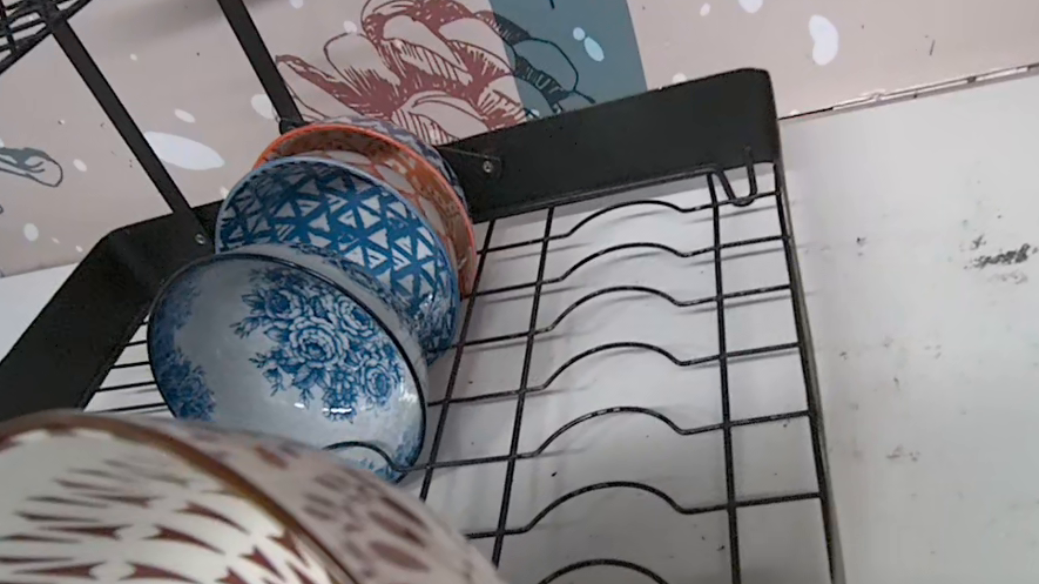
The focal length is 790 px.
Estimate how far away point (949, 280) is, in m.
0.36
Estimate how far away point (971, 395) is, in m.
0.31
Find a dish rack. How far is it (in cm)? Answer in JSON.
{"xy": [623, 454], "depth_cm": 32.6}
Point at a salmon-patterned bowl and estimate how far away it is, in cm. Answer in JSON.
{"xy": [365, 146], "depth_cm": 36.3}
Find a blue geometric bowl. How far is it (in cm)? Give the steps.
Pixel: (310, 205)
Edges: (239, 183), (460, 301)
Size in the image = sqrt((460 - 239)**2 + (301 - 183)**2) = 251 px
Actual size ~ 10.9 cm
Distance = focal length * actual size / size in the image = 790 * 10.9 / 251 = 34.3 cm
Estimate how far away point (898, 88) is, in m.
0.50
